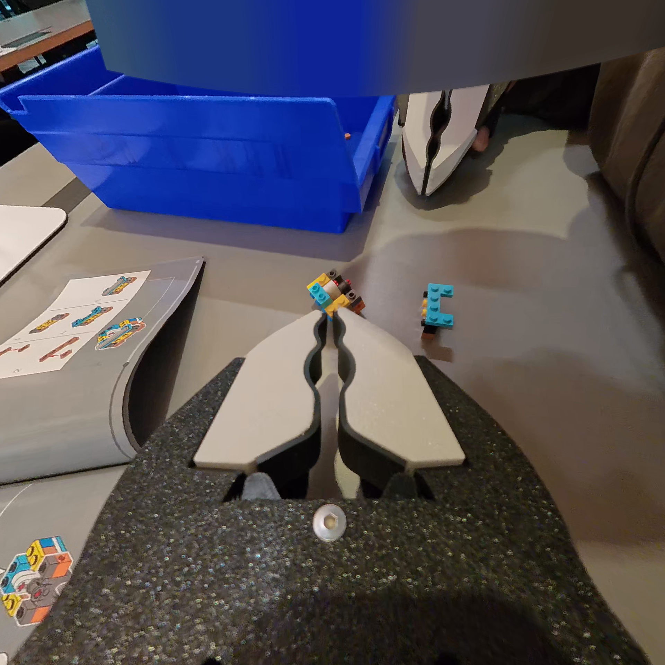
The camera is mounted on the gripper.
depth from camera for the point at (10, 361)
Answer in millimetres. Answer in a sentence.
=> The image puts the point at (10, 361) at a depth of 172 millimeters.
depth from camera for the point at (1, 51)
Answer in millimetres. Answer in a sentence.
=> The image puts the point at (1, 51) at a depth of 1140 millimeters.
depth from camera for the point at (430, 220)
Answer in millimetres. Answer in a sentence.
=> The image puts the point at (430, 220) at a depth of 250 millimeters.
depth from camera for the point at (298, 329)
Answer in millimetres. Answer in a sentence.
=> The image puts the point at (298, 329) at a depth of 110 millimeters.
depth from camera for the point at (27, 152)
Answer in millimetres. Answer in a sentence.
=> The image puts the point at (27, 152) at a depth of 404 millimeters.
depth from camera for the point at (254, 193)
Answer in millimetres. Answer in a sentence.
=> The image puts the point at (254, 193) at a depth of 230 millimeters.
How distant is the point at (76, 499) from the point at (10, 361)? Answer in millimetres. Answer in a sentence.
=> A straight line from the point at (10, 361) to the point at (76, 499) would be 106 millimeters long.
